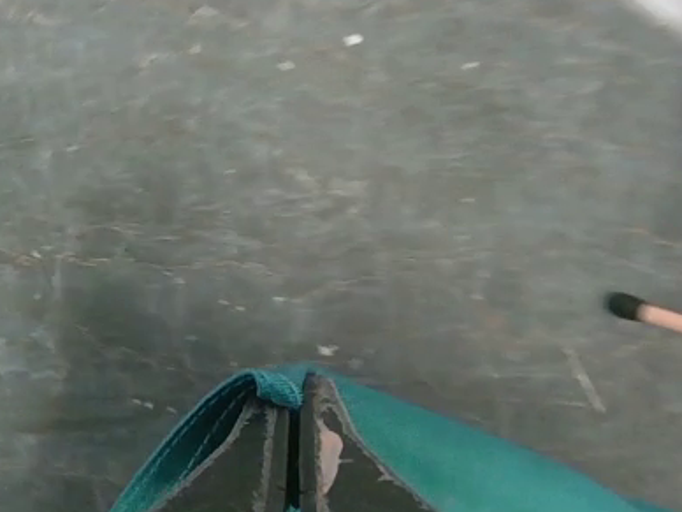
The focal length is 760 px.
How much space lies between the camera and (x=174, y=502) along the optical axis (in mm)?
85

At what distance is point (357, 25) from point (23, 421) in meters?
0.323

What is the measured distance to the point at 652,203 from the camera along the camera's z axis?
2.143ft

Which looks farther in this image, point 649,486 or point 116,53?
point 649,486

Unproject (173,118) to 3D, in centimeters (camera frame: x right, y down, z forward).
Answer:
(-9.7, -7.9, 44.0)

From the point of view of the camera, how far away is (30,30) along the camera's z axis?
403 millimetres

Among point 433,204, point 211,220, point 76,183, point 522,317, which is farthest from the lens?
point 522,317

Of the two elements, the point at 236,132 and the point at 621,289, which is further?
the point at 621,289

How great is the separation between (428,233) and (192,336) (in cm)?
18.4

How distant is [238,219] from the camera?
0.456 meters

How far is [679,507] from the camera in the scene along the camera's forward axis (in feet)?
2.110

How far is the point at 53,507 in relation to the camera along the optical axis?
1.268 ft

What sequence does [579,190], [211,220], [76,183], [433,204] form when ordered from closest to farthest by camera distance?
1. [76,183]
2. [211,220]
3. [433,204]
4. [579,190]

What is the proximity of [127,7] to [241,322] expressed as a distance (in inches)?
7.52

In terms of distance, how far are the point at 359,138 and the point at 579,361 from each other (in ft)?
0.823

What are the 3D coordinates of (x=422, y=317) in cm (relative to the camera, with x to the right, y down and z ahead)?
(5.5, 4.2, 51.9)

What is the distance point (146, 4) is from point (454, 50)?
0.224 meters

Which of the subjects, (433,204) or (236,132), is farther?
(433,204)

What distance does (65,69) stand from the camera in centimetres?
41.1

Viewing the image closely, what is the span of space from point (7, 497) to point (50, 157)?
0.179m

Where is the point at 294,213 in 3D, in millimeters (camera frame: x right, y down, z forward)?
(-30, -26, 475)

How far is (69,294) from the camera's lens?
400 mm

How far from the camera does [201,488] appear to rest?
0.088 m
